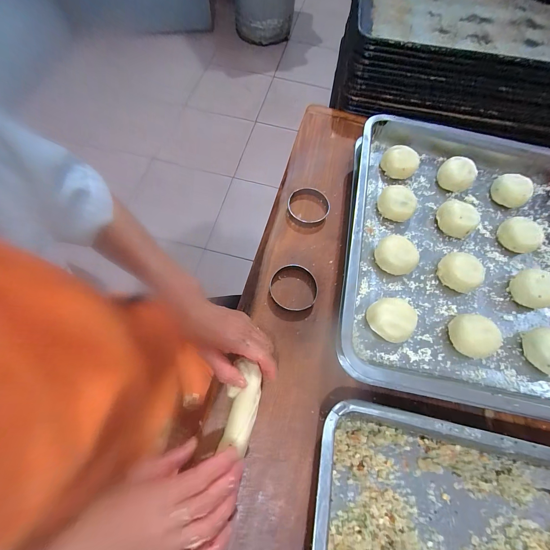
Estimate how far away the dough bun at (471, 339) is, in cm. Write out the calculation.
Opposite edges: (448, 336), (502, 336)
True size across the line of sight ≈ 6.5 cm
Size in pixels = 502 - 448 = 54 px
Focal length ≈ 260 px
Distance from the camera = focal length × true size / size in pixels = 260 × 6.5 / 54 = 31.3 cm
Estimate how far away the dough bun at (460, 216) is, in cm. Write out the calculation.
Opposite edges: (435, 219), (480, 219)
True size across the line of sight ≈ 6.6 cm
Size in pixels = 480 - 435 = 45 px
Distance from the camera = focal length × true size / size in pixels = 260 × 6.6 / 45 = 38.1 cm
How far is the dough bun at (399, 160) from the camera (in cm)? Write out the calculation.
Opposite edges: (380, 162), (420, 162)
True size across the line of sight ≈ 6.3 cm
Size in pixels = 420 - 380 = 40 px
Distance from the camera = focal length × true size / size in pixels = 260 × 6.3 / 40 = 41.0 cm
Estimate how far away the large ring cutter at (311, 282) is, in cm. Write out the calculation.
Opposite edges: (268, 288), (318, 288)
True size across the line of sight ≈ 6.9 cm
Size in pixels = 318 - 268 = 50 px
Distance from the camera = focal length × true size / size in pixels = 260 × 6.9 / 50 = 35.9 cm
